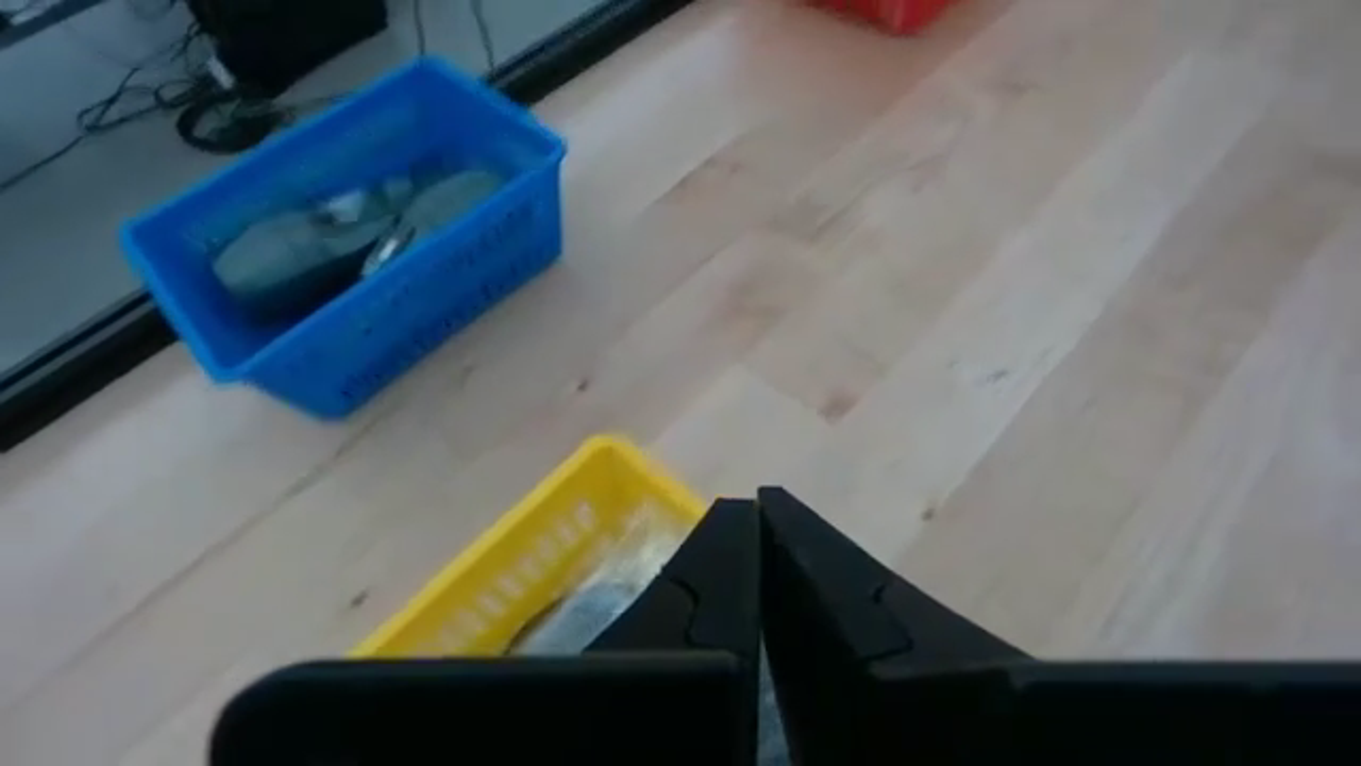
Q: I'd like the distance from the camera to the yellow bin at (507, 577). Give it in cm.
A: 20.0 cm
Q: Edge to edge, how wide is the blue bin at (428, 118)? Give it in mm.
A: 153 mm
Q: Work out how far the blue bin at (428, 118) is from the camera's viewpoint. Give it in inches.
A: 13.0 in
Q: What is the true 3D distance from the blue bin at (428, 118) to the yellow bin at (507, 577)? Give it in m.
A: 0.239 m
